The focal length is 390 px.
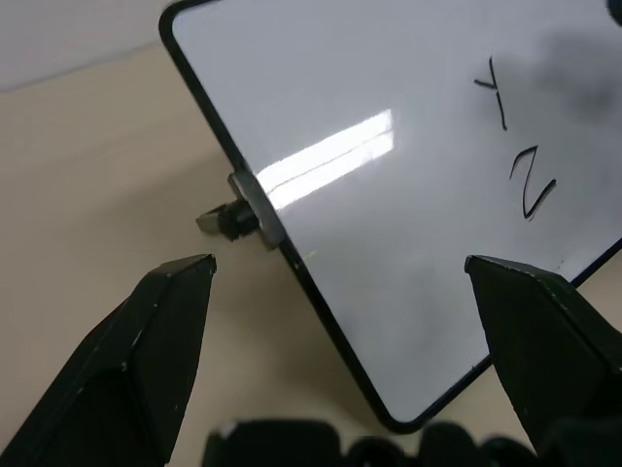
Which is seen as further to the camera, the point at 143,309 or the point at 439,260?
the point at 439,260

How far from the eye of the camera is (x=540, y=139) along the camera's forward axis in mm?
193

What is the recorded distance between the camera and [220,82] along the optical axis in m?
0.15

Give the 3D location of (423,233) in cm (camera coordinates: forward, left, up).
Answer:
(16.5, -4.8, 0.1)

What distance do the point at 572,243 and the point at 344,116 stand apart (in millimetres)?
130

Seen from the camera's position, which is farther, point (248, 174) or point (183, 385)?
point (248, 174)

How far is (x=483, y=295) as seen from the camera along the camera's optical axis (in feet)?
0.32

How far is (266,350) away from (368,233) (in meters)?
0.07

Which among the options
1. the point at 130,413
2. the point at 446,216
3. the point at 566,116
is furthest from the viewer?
the point at 566,116

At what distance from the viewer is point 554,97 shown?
0.20 meters

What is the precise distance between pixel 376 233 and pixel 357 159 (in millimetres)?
33

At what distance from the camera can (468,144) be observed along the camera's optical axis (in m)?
0.18

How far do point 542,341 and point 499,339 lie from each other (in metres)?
0.02

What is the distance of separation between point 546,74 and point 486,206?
0.09 metres

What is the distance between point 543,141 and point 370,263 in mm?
117

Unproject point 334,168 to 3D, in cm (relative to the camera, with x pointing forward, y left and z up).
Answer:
(15.8, -1.0, 2.7)

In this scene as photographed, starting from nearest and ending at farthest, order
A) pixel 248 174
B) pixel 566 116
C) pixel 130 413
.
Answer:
pixel 130 413 → pixel 248 174 → pixel 566 116

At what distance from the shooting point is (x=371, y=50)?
17.2cm

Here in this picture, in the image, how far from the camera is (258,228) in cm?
14.1

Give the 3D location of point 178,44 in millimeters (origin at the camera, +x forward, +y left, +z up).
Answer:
(144, 51, 73)

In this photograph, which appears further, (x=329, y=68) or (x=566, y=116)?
(x=566, y=116)

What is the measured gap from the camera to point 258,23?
0.16 m

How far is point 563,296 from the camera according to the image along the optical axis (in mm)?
71
